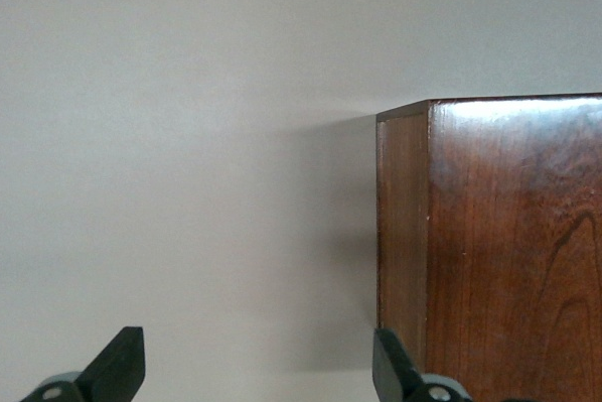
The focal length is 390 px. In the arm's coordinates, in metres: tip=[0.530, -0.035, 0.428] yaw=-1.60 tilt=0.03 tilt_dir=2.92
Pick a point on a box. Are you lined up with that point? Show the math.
Box: pixel (501, 258)
Going straight down, the gripper lands at: (278, 210)
Gap right in the image ≈ 0.229 m
Gap up in the image ≈ -0.023 m
Image right, in the arm's axes = (cos(yaw), sin(yaw)) = (cos(-1.60), sin(-1.60)) = (-0.029, -1.000)
Image up, in the arm's axes = (-sin(yaw), cos(yaw)) = (1.000, -0.029)
Move = gap right · image right + gap up · image up = 0.229 · (-0.029, -1.000) + (-0.023) · (1.000, -0.029) = (-0.030, -0.228) m
Goal = tip + move = (0.530, -0.035) + (-0.030, -0.228) = (0.500, -0.263) m
Length of the move = √((-0.030)² + (-0.228)²) = 0.230 m
Lined up (within 0.02 m)? 0.230 ≥ 0.02, so no
